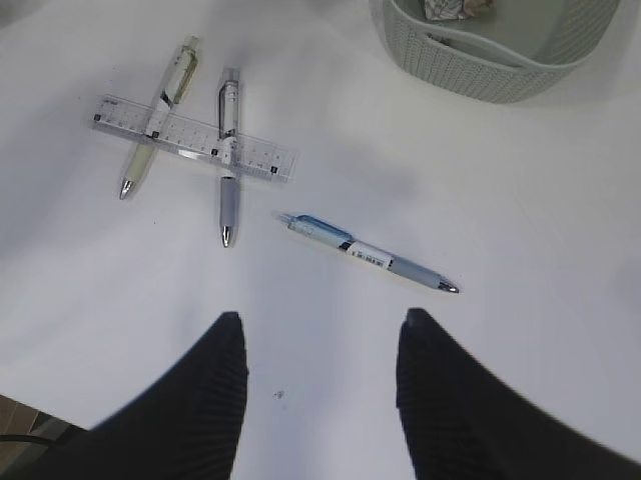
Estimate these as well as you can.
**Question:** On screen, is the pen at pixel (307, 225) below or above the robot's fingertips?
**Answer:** above

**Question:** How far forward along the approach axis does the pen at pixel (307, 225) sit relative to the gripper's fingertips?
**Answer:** approx. 24.4cm

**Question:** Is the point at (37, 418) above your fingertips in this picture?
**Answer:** no

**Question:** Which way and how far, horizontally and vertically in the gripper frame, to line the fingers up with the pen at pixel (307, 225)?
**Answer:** left 0.3cm and down 8.6cm

